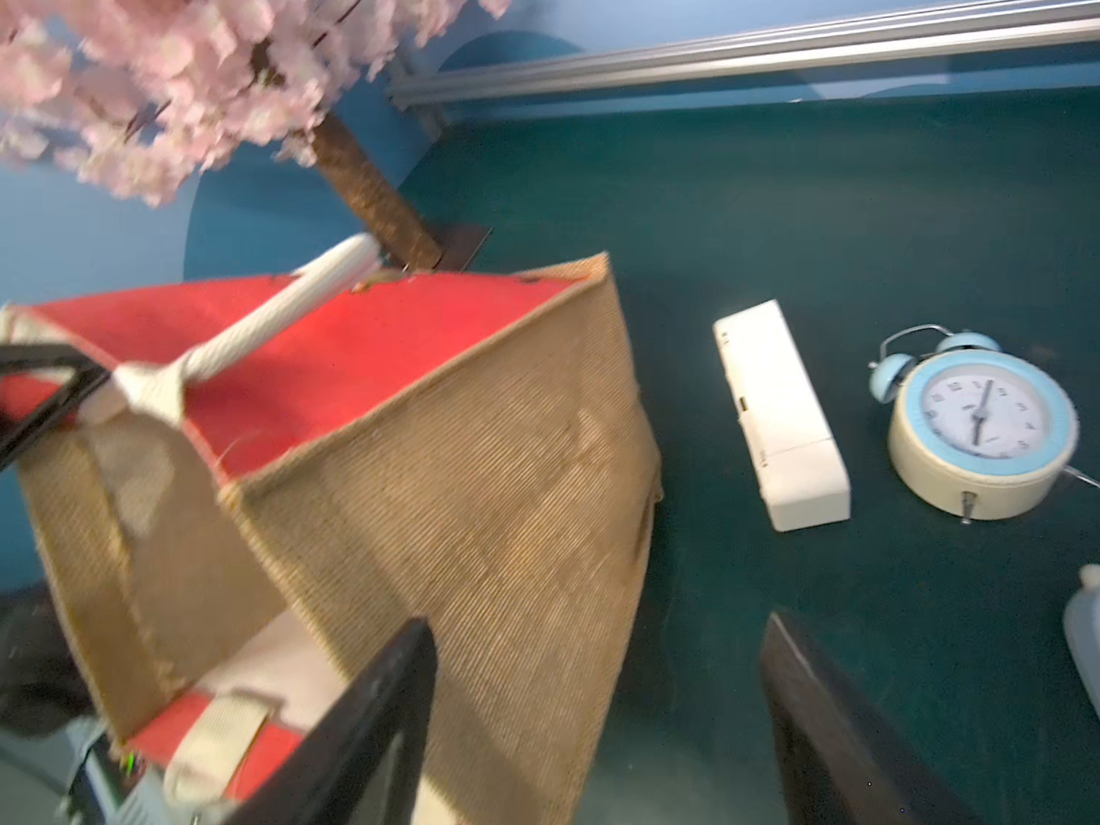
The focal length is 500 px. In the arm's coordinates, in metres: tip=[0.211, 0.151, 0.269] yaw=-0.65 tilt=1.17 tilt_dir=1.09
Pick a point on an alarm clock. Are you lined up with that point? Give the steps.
Alarm clock: pixel (982, 438)
Going straight down, the gripper lands at: (747, 763)
Error right in the image ≈ 0.167 m
Error up in the image ≈ 0.138 m
Image right, in the arm's axes = (cos(yaw), sin(yaw)) = (cos(-0.65), sin(-0.65)) = (0.796, -0.605)
Image up, in the arm's axes = (-sin(yaw), cos(yaw)) = (0.605, 0.796)
Move = error right × image right + error up × image up = 0.167 × (0.796, -0.605) + 0.138 × (0.605, 0.796) = (0.216, 0.009) m
New position = tip + move = (0.211, 0.151) + (0.216, 0.009) = (0.427, 0.160) m
Distance to move = √(0.216² + 0.009²) = 0.216 m
Lined up (within 0.02 m)? 0.216 ≥ 0.02, so no
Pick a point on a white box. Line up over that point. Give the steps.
White box: pixel (791, 444)
Going straight down, the gripper lands at: (747, 763)
Error right in the image ≈ 0.064 m
Error up in the image ≈ 0.147 m
Image right, in the arm's axes = (cos(yaw), sin(yaw)) = (cos(-0.65), sin(-0.65)) = (0.796, -0.605)
Image up, in the arm's axes = (-sin(yaw), cos(yaw)) = (0.605, 0.796)
Move = error right × image right + error up × image up = 0.064 × (0.796, -0.605) + 0.147 × (0.605, 0.796) = (0.140, 0.078) m
New position = tip + move = (0.211, 0.151) + (0.140, 0.078) = (0.351, 0.229) m
Distance to move = √(0.140² + 0.078²) = 0.160 m
Lined up before the move (within 0.02 m)? 0.160 ≥ 0.02, so no
